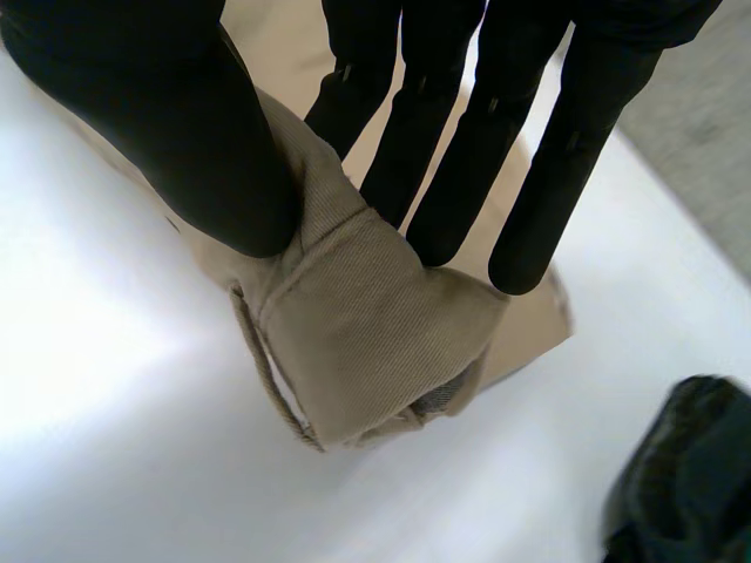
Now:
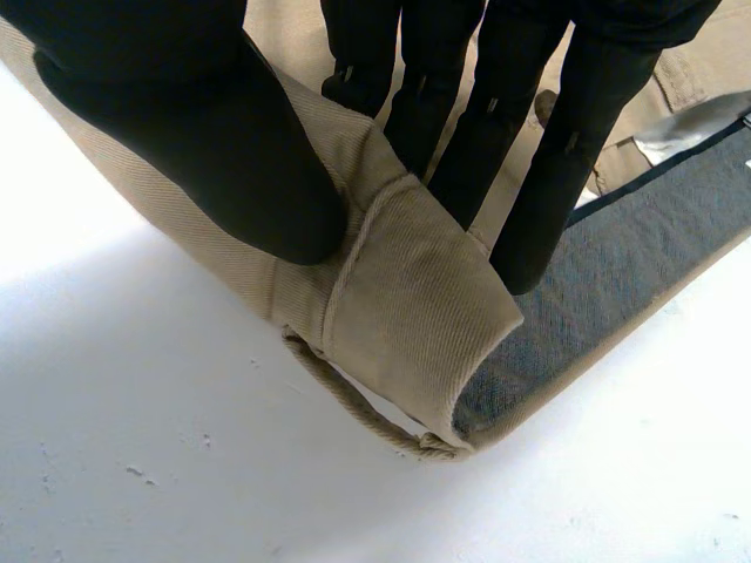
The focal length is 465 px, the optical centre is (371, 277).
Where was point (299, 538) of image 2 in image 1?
out of view
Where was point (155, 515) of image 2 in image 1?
out of view
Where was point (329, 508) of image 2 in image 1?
out of view
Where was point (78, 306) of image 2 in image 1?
out of view
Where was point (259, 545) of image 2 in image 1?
out of view
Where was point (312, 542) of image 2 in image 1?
out of view
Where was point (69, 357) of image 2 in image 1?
out of view
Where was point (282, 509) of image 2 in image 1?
out of view
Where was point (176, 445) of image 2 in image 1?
out of view
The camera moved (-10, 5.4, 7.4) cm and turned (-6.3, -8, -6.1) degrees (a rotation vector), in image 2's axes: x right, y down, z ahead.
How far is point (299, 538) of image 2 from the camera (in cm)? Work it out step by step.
Match in image 1: out of view, so can't triangulate
Depth by eye ~ 11.7 cm
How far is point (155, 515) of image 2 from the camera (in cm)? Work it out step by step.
Match in image 1: out of view, so can't triangulate
Depth by eye ~ 10.9 cm
